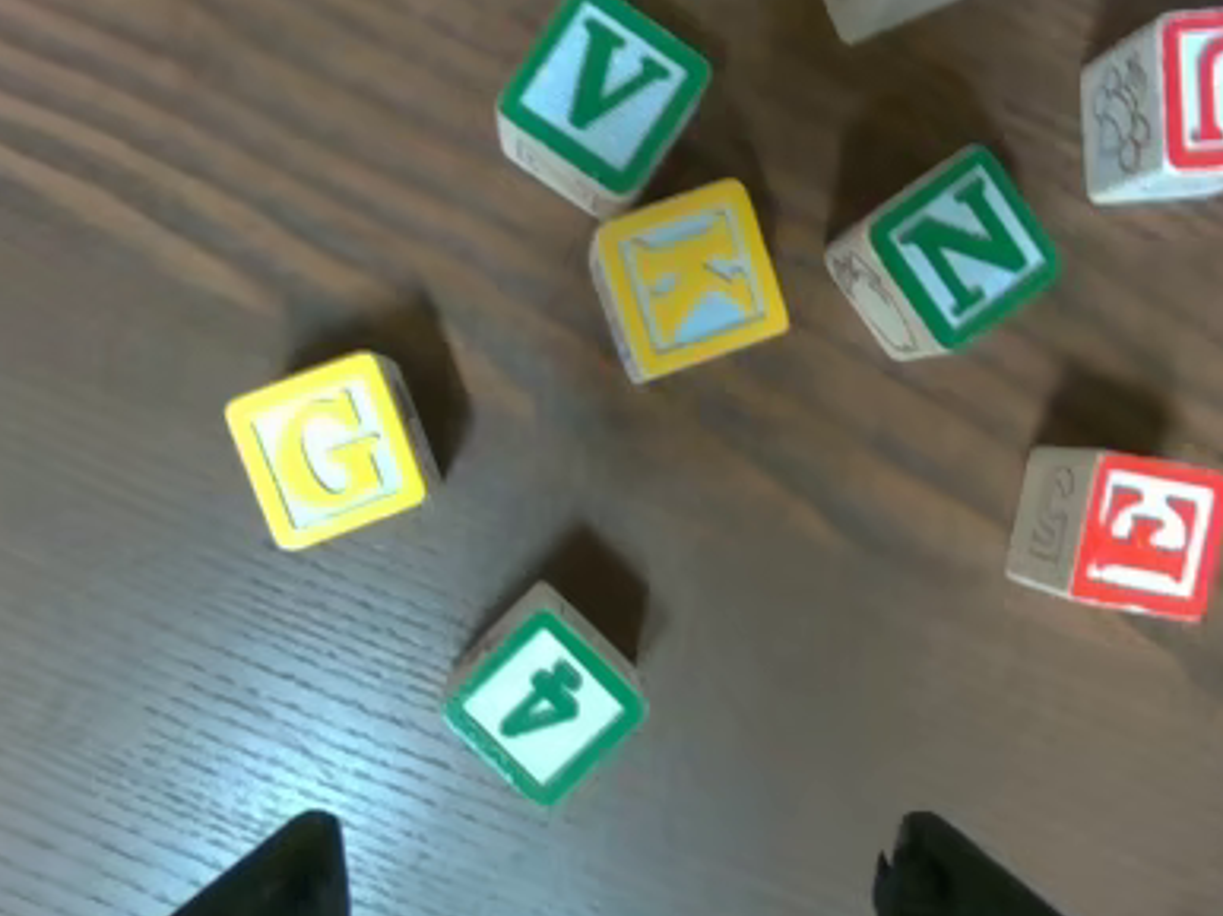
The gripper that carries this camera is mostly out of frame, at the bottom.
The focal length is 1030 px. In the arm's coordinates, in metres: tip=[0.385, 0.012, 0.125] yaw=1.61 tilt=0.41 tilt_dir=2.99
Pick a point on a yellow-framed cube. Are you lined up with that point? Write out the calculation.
Yellow-framed cube: at (327, 429)
Going straight down, the gripper lands at: (557, 653)
Gap right in the picture ≈ -0.043 m
Gap up in the picture ≈ 0.043 m
Picture right, in the arm's axes = (cos(yaw), sin(yaw)) = (cos(1.61), sin(1.61)) = (-0.039, 0.999)
Picture up, in the arm's axes = (-sin(yaw), cos(yaw)) = (-0.999, -0.039)
Move = gap right × picture right + gap up × picture up = -0.043 × (-0.039, 0.999) + 0.043 × (-0.999, -0.039) = (-0.041, -0.045) m
Goal = tip + move = (0.385, 0.012) + (-0.041, -0.045) = (0.344, -0.033) m
Length of the move = √((-0.041)² + (-0.045)²) = 0.061 m
Lined up (within 0.02 m)? 0.061 ≥ 0.02, so no
